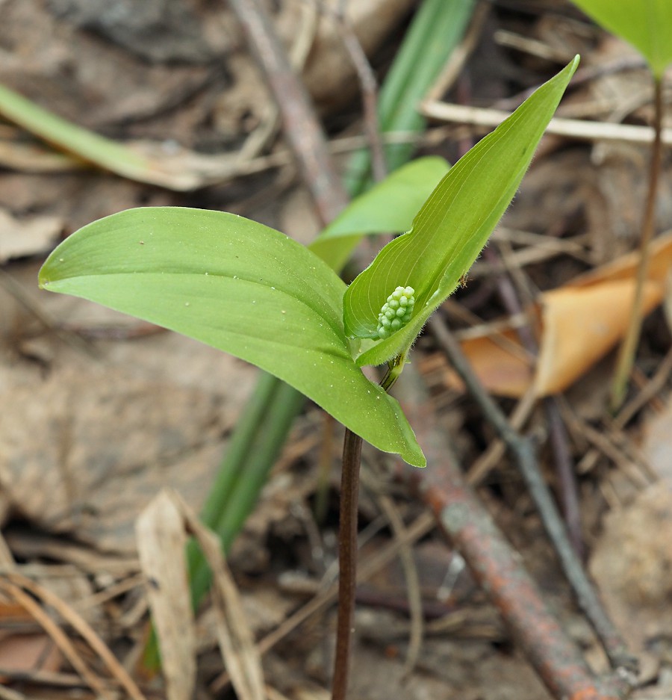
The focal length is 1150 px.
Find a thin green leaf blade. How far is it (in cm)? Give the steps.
Location: (234, 302)
Edge pixels: (90, 225), (422, 455)
Size in the image = √((422 - 90)² + (455 - 225)²) = 404 px
Actual size ≈ 5.4 cm
Distance from the camera = focal length · actual size / size in the image = 1150 · 5.4 / 404 = 15.4 cm
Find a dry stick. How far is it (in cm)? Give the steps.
Location: (543, 503)
Edge pixels: (435, 318), (629, 671)
Size in the image = √((629 - 435)² + (671 - 318)²) = 403 px
Actual size ≈ 8.5 cm
Distance from the camera = focal length · actual size / size in the image = 1150 · 8.5 / 403 = 24.3 cm
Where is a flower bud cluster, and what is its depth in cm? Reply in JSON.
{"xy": [396, 311], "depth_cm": 16.1}
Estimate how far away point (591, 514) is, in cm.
27.4
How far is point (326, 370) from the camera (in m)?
0.156
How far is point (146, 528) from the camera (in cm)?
23.2
